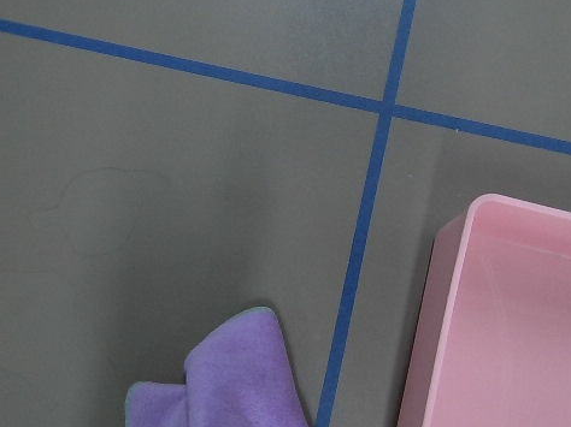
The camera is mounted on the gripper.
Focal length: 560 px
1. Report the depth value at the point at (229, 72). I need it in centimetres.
43.4 cm from the camera.
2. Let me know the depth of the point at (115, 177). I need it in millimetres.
Maybe 426 mm.
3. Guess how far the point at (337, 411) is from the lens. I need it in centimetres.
About 40.7 cm from the camera.
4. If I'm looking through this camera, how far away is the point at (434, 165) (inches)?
It's 16.8 in away.
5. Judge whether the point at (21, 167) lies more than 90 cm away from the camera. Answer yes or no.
no
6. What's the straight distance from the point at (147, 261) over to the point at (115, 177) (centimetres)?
About 7.0 cm apart.
